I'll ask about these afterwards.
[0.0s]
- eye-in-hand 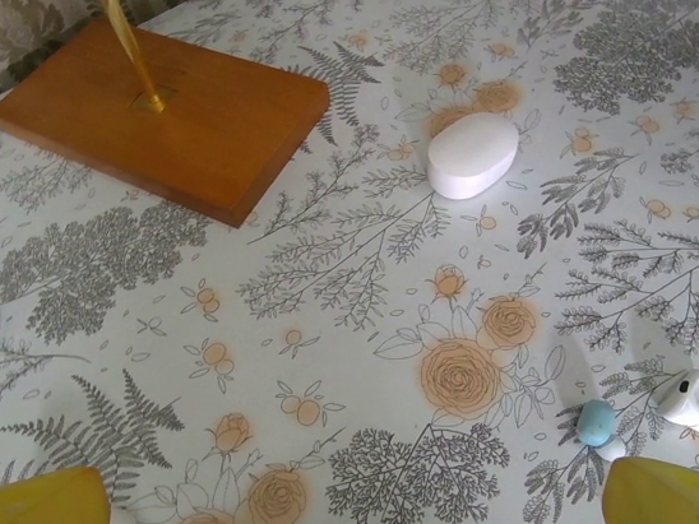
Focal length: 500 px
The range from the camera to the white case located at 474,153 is 28.6 centimetres.
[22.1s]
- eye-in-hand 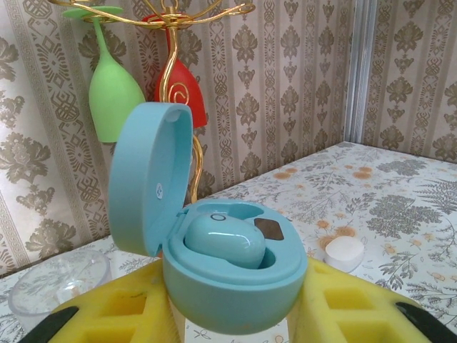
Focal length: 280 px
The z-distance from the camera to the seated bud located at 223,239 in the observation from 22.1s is 6.7 centimetres.
